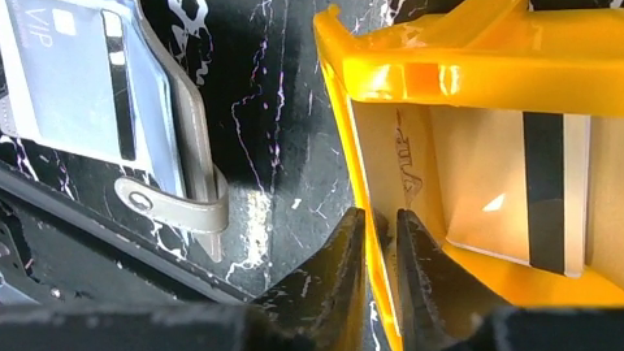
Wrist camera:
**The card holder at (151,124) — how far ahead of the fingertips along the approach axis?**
6.8 cm

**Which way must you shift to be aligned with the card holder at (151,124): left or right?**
left

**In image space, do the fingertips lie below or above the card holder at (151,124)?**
below

